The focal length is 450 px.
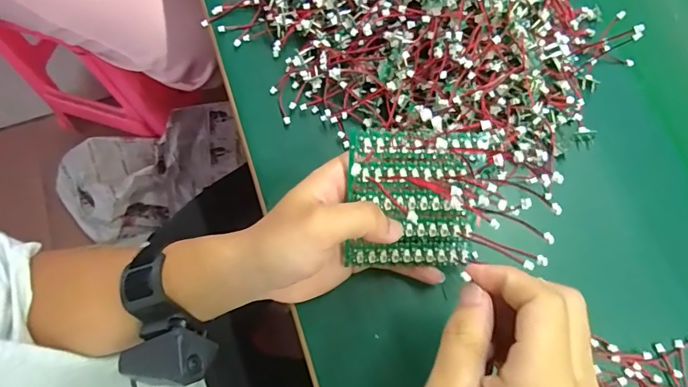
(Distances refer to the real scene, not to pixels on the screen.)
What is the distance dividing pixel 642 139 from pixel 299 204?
57.3 cm

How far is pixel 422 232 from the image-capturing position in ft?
0.930

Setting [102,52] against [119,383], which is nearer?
[119,383]

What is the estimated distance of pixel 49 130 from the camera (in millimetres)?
1165

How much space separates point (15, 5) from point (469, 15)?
565 millimetres

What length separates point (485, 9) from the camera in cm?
30.3

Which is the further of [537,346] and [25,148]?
[25,148]

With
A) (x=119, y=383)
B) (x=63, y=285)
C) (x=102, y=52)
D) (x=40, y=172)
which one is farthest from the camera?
(x=40, y=172)

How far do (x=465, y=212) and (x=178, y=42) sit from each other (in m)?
0.451

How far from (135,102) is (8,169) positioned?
21.05 inches

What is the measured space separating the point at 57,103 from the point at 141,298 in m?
0.881

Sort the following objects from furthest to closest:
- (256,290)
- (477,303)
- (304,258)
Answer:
(256,290)
(304,258)
(477,303)

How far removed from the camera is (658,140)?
61.6 cm

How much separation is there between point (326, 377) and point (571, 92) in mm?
266

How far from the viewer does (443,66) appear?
311 millimetres

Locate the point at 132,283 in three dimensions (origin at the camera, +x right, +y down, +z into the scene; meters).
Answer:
(-0.139, 0.059, 0.298)

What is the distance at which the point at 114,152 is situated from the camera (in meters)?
1.035

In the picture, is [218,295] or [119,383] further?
[119,383]

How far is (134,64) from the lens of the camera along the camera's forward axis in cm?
59.8

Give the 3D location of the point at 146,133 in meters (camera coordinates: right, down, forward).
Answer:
(-0.437, -0.133, 1.002)

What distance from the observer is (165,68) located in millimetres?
598

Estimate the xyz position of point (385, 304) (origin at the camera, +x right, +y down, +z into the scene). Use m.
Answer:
(0.028, 0.076, 0.308)

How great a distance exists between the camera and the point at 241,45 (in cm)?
36.6
